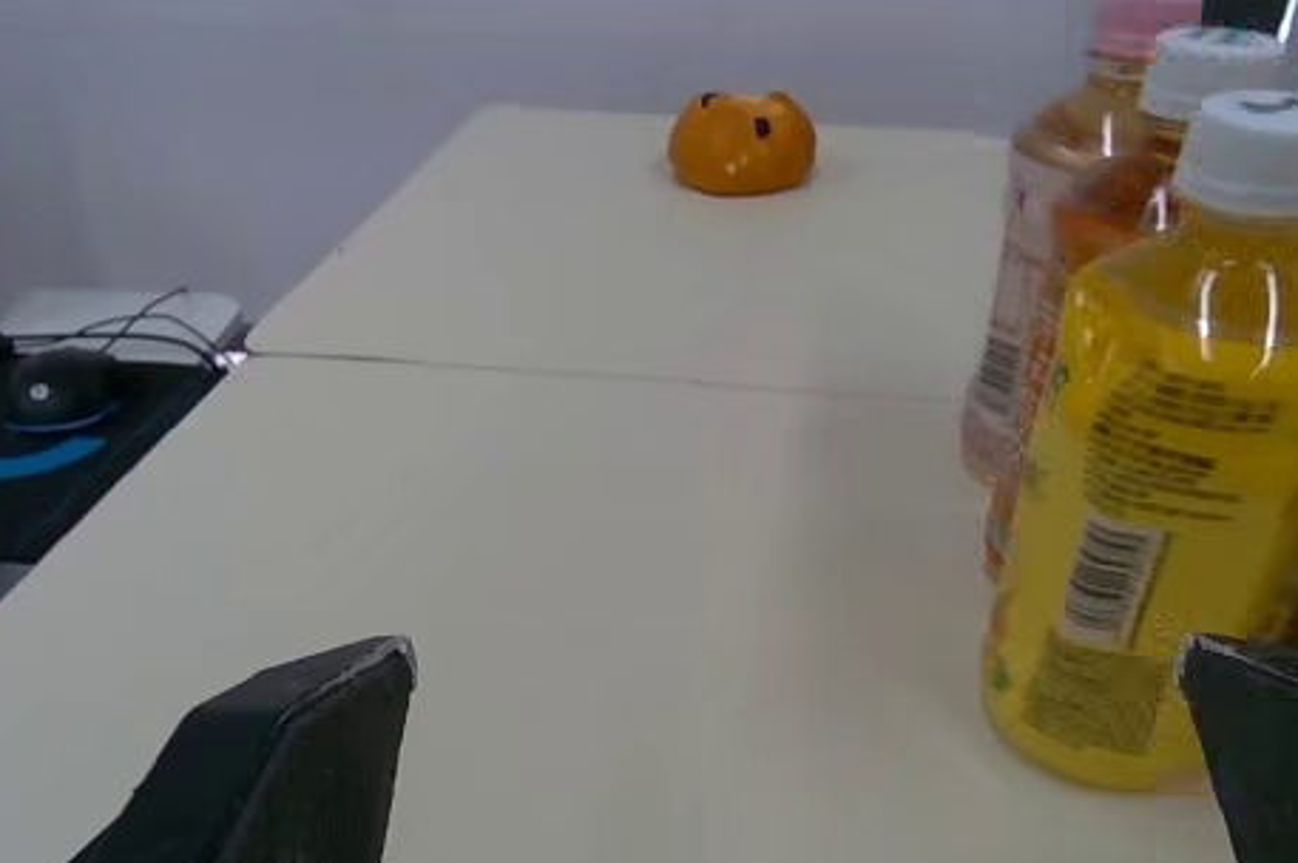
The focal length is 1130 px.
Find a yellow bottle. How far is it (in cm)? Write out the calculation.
Location: (1154, 481)
Edges: (1109, 787), (1283, 90)
Size in the image = sqrt((1283 - 1109)**2 + (787 - 90)**2) = 718 px
Actual size ~ 15.4 cm
Distance = focal length * actual size / size in the image = 1130 * 15.4 / 718 = 24.2 cm
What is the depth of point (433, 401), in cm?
42.6
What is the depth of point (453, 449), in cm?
39.6
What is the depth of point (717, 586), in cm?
33.5
